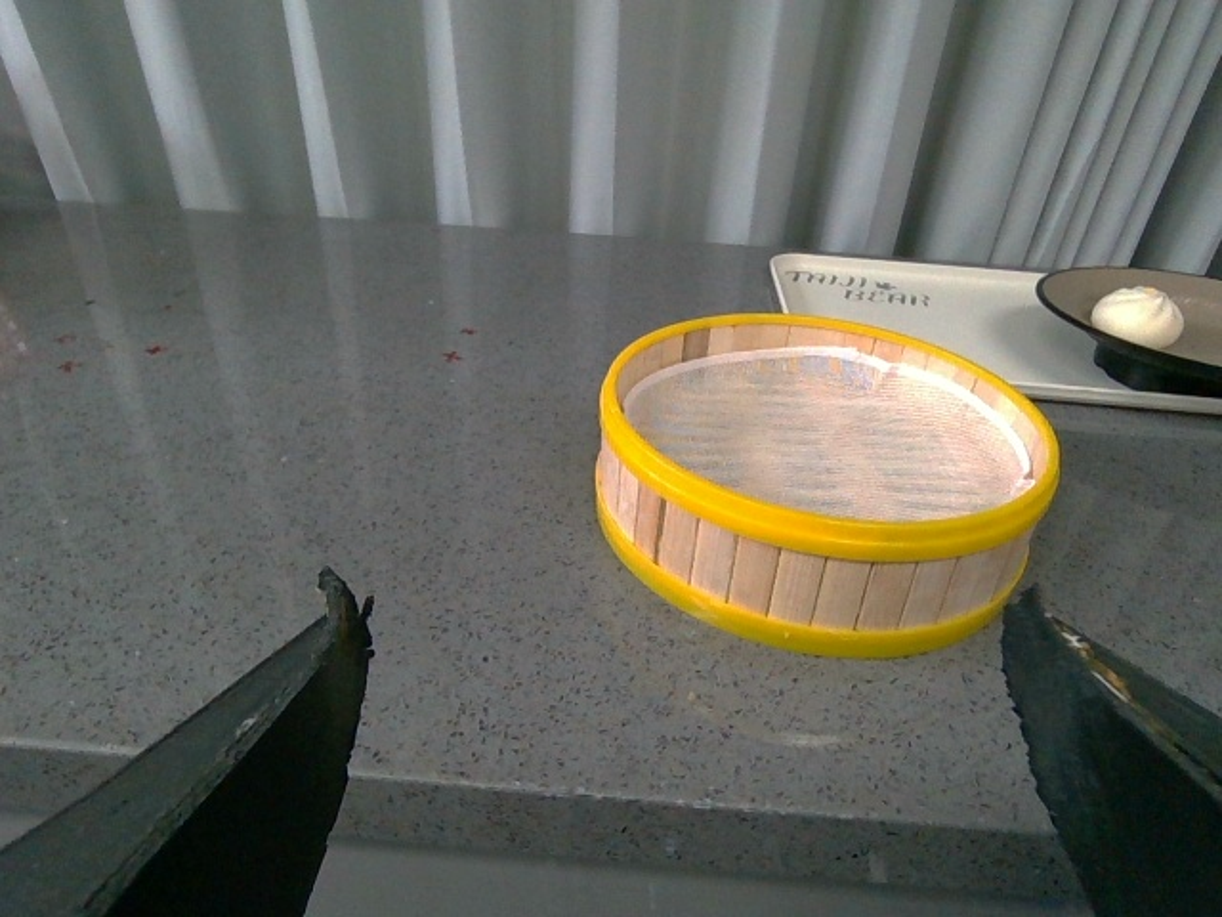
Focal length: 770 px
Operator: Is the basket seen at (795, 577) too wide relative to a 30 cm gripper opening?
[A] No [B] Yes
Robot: [A] No
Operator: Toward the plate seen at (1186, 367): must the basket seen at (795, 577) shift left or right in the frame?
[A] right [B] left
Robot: [A] right
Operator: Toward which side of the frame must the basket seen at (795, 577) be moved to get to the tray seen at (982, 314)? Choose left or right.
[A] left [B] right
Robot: [B] right
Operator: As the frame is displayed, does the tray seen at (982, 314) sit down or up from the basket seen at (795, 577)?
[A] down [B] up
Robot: [B] up
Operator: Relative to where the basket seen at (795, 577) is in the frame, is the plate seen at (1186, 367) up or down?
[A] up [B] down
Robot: [A] up
